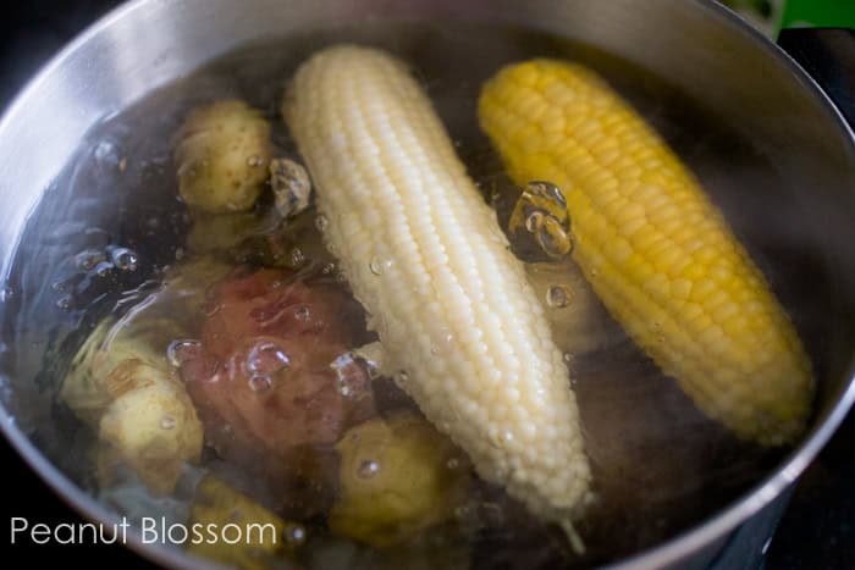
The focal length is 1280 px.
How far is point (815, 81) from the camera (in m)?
0.38
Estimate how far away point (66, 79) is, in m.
0.41
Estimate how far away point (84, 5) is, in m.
0.47
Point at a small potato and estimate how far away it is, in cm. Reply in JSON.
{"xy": [143, 382], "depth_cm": 36.3}
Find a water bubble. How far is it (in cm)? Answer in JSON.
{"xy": [290, 187], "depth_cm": 41.2}
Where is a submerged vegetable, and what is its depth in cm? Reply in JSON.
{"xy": [436, 274], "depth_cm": 37.1}
